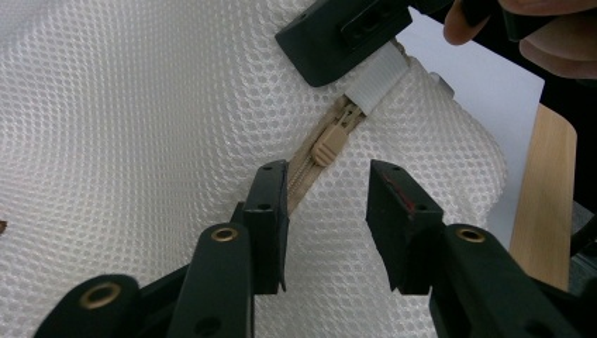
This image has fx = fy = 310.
Not the pixel distance, the real one: how far is the spot at (556, 154) from the spot at (472, 71) in inches? Answer in JSON.
Answer: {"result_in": 4.5}
Give me the depth of the spot at (404, 224). In inches, please. Answer in JSON.
Answer: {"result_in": 2.9}
Between the spot at (513, 186) and the spot at (365, 141), which is at greater depth? Answer in JSON.
Answer: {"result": "spot at (513, 186)"}
between the spot at (472, 71) and the spot at (242, 241) which is further from camera
Answer in JSON.
Answer: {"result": "spot at (472, 71)"}
Guess how far the spot at (556, 154) is from the lens. In inches, please. Answer in JSON.
Answer: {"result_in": 11.4}
Give an estimate of the distance between the spot at (75, 324) and the spot at (242, 241). In inches, please. Answer in JSON.
Answer: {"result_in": 1.2}
I want to know how far the spot at (75, 324) is from the camera. In inches, please. Answer in JSON.
Answer: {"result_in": 1.8}
